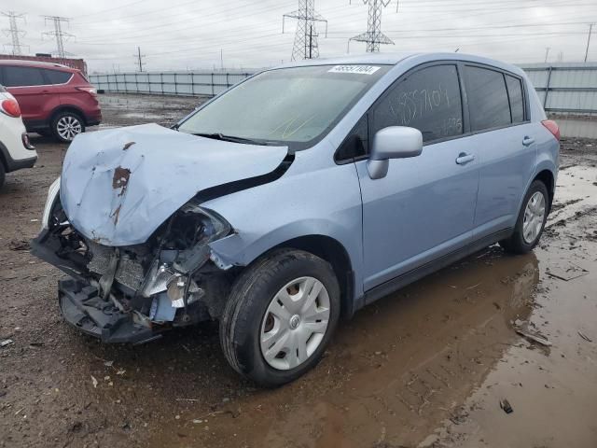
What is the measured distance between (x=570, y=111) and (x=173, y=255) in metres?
18.6

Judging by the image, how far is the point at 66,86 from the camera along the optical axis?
10.6 meters

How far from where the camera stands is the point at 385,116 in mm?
2953

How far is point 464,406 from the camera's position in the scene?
248cm

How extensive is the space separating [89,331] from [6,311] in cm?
129

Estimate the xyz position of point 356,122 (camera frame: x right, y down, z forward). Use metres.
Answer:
(0.34, -0.59, 2.78)

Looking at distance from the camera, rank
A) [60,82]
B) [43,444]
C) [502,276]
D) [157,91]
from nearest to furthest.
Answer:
1. [43,444]
2. [502,276]
3. [60,82]
4. [157,91]

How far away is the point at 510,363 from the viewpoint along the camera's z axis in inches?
113

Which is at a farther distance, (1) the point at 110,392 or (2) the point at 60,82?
(2) the point at 60,82

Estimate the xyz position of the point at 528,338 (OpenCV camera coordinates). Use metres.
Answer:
(1.53, 0.76, 3.15)

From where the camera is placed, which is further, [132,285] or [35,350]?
[35,350]

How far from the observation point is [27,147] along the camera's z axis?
20.6 feet

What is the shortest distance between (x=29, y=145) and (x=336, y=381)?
5.60m

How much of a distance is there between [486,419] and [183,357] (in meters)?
1.71

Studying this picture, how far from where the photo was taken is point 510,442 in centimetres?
222

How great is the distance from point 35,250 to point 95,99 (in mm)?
9351

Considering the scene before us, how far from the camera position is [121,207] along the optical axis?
2.38 meters

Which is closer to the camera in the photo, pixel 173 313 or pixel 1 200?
pixel 173 313

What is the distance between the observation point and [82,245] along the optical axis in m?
3.12

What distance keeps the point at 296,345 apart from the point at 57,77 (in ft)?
33.6

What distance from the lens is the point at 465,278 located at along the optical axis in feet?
13.4

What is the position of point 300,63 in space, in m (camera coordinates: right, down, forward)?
(0.02, -1.23, 3.64)

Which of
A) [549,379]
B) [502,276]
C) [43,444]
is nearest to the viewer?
[43,444]
